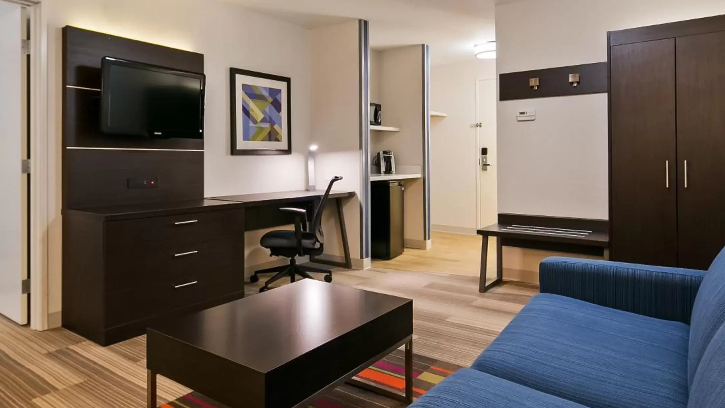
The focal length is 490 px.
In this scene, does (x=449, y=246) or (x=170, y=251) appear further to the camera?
(x=449, y=246)

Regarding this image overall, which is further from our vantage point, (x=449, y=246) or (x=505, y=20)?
(x=449, y=246)

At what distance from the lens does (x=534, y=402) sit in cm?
133

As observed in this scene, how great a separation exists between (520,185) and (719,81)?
168 centimetres

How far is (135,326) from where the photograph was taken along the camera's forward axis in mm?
3065

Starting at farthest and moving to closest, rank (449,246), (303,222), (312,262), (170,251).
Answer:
(449,246), (312,262), (303,222), (170,251)

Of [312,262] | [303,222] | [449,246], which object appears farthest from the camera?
[449,246]

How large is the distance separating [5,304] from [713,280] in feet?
13.3

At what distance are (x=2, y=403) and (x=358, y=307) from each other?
5.59 ft

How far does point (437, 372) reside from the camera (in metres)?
2.59

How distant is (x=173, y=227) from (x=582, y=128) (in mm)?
3369

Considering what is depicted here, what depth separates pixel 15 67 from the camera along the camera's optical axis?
3080 mm

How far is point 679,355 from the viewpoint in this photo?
167cm

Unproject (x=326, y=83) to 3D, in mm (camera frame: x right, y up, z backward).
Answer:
(-405, 1320, -5239)

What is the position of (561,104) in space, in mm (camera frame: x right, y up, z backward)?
(1701, 861, -4249)

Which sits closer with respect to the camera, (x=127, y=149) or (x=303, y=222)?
(x=127, y=149)

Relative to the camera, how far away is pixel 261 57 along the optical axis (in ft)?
15.5

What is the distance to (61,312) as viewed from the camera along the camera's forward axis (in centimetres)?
324

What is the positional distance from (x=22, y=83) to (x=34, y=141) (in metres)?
0.40

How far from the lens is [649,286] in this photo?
6.93ft

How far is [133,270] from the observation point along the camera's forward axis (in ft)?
9.88

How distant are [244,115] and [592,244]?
3158mm

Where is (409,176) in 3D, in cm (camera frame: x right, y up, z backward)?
(57, 34, -597)
